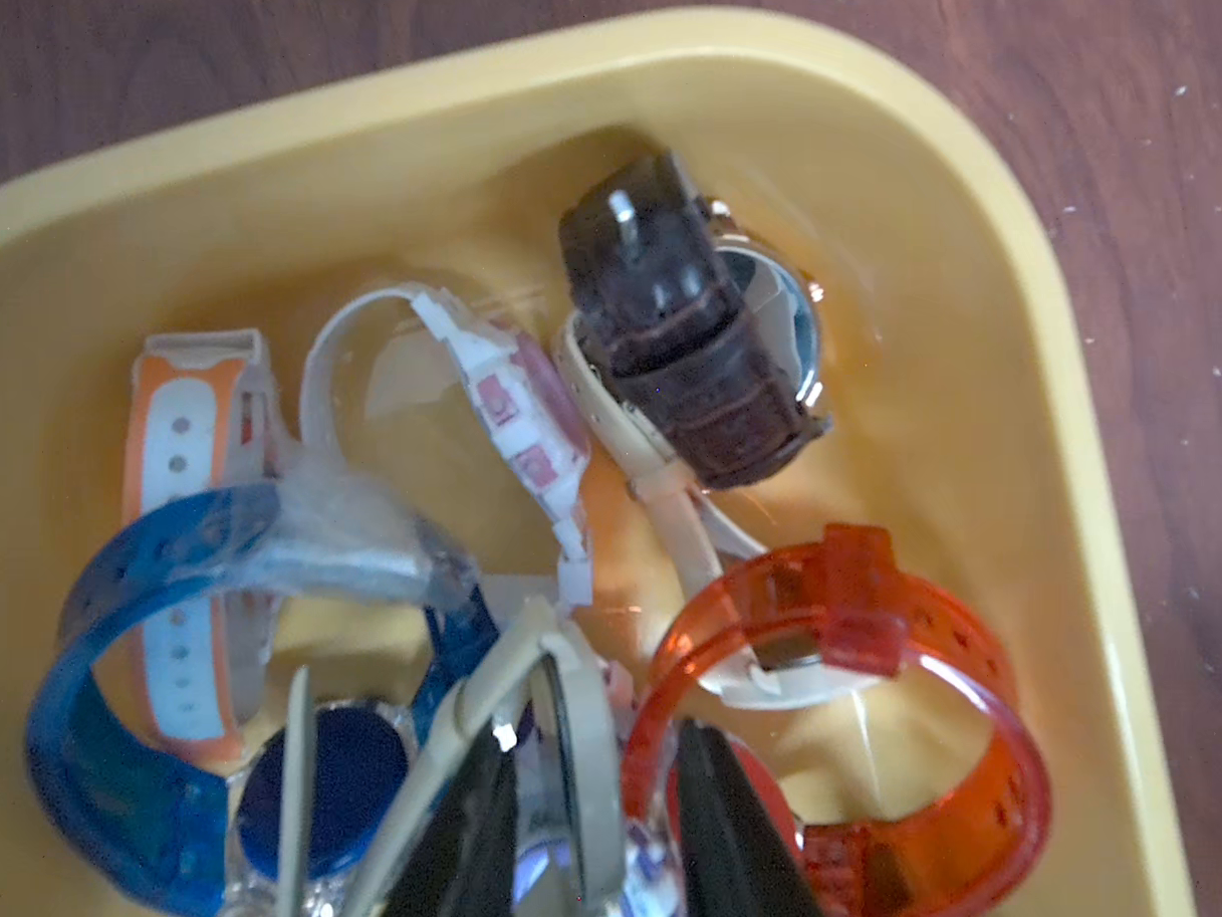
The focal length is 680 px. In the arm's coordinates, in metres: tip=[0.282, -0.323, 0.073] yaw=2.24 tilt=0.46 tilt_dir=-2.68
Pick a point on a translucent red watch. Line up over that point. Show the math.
Translucent red watch: pixel (909, 875)
Spot straight below the gripper: (607, 740)
Offset right in the image ≈ 0.059 m
Offset up in the image ≈ -0.040 m
Image right, in the arm's axes = (cos(yaw), sin(yaw)) = (cos(2.24), sin(2.24)) = (-0.620, 0.784)
Image up, in the arm's axes = (-sin(yaw), cos(yaw)) = (-0.784, -0.620)
Move = offset right × image right + offset up × image up = 0.059 × (-0.620, 0.784) + (-0.040) × (-0.784, -0.620) = (-0.005, 0.071) m
Goal = tip + move = (0.282, -0.323) + (-0.005, 0.071) = (0.277, -0.252) m
Distance to move = √((-0.005)² + 0.071²) = 0.071 m
Already lined up (within 0.02 m)? 0.071 ≥ 0.02, so no
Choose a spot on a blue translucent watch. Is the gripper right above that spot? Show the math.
Blue translucent watch: pixel (312, 532)
Spot straight below the gripper: (607, 740)
Offset right in the image ≈ -0.043 m
Offset up in the image ≈ 0.026 m
Image right, in the arm's axes = (cos(yaw), sin(yaw)) = (cos(2.24), sin(2.24)) = (-0.620, 0.784)
Image up, in the arm's axes = (-sin(yaw), cos(yaw)) = (-0.784, -0.620)
Move = offset right × image right + offset up × image up = -0.043 × (-0.620, 0.784) + 0.026 × (-0.784, -0.620) = (0.006, -0.050) m
Goal = tip + move = (0.282, -0.323) + (0.006, -0.050) = (0.288, -0.373) m
Distance to move = √(0.006² + (-0.050)²) = 0.050 m
Lined up (within 0.02 m)? 0.050 ≥ 0.02, so no
